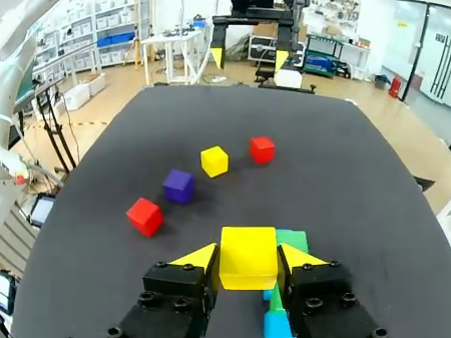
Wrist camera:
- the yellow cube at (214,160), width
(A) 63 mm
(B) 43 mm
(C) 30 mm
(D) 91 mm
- (B)
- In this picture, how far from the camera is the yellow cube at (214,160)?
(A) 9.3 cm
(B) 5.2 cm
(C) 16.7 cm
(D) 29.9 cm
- (D)
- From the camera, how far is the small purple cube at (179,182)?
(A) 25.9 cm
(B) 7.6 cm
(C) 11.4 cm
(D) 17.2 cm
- (A)
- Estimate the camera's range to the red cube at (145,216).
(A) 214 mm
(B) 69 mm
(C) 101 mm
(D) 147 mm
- (A)
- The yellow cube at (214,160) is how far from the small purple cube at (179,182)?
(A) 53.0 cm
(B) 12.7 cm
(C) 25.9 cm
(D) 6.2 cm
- (D)
